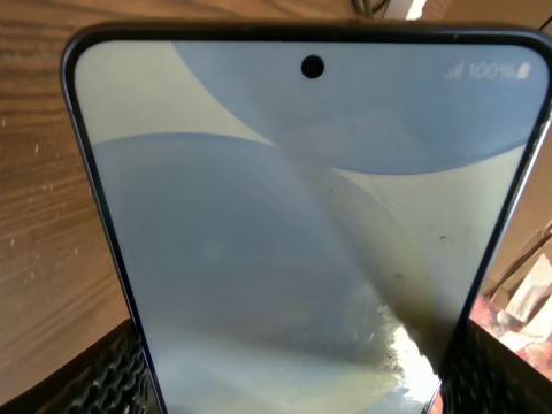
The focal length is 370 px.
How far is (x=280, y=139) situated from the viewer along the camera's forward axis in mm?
61

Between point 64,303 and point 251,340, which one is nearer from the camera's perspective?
point 251,340

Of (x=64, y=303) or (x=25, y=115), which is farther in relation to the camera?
(x=64, y=303)

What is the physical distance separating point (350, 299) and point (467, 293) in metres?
0.025

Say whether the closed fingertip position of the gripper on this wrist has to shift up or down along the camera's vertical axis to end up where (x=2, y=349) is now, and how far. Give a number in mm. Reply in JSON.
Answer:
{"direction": "down", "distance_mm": 36}

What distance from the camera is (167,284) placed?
0.078 m

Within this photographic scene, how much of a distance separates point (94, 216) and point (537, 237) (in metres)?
0.941

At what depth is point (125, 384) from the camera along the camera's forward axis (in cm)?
8.1

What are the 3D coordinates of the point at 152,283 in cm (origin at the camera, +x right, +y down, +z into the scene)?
(-2.6, 1.6, 7.8)

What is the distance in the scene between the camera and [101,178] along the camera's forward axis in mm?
65

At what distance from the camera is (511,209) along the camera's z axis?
68 millimetres

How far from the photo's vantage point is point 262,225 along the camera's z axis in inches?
2.76

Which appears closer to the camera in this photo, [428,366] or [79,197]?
[428,366]

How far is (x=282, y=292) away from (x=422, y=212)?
33 mm

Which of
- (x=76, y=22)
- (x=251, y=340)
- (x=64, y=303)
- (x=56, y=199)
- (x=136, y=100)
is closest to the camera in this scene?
(x=136, y=100)

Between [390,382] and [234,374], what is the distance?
40mm

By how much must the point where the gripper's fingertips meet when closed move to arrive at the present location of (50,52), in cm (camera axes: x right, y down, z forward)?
(-7.3, -8.3, 2.4)

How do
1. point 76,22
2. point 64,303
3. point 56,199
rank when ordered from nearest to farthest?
point 76,22 < point 56,199 < point 64,303

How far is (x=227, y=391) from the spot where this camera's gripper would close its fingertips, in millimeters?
20

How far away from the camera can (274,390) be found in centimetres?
9.8

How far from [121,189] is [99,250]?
15.7 cm

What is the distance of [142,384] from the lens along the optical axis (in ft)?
0.295

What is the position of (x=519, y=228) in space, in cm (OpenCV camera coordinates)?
(55.7, 4.9, 83.8)

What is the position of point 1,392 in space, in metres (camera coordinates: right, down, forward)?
(-0.149, 0.101, 0.203)

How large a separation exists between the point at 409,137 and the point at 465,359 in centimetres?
5.3

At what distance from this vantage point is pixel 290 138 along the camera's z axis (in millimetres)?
61

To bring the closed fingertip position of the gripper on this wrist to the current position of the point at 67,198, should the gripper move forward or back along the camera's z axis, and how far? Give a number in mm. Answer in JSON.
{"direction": "forward", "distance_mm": 67}
